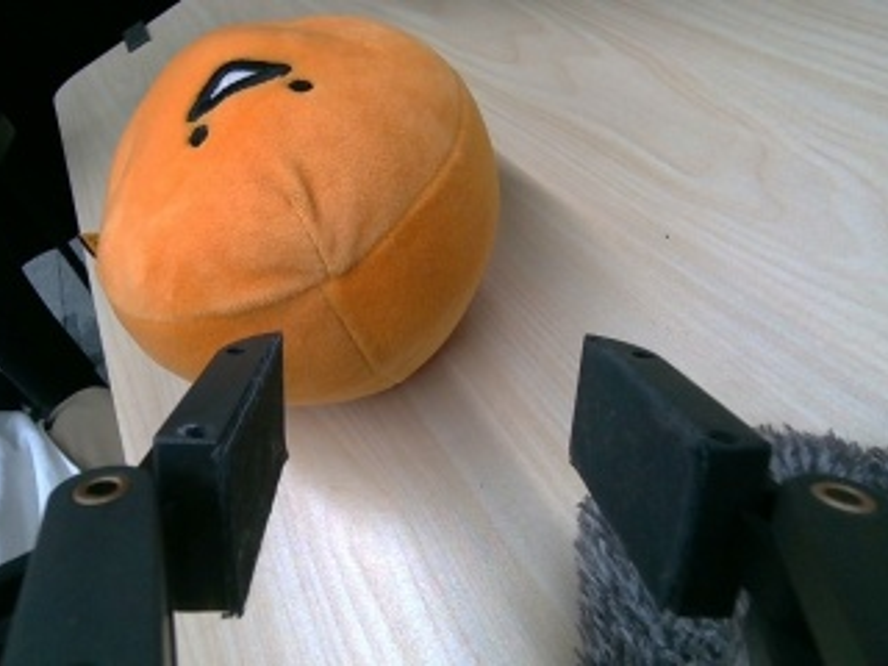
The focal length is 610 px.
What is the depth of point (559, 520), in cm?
16.0
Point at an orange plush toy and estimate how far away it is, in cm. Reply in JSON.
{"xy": [298, 195], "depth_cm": 13.2}
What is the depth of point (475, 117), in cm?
16.3
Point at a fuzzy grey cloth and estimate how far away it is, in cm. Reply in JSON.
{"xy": [617, 611], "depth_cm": 12.9}
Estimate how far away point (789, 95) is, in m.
0.209
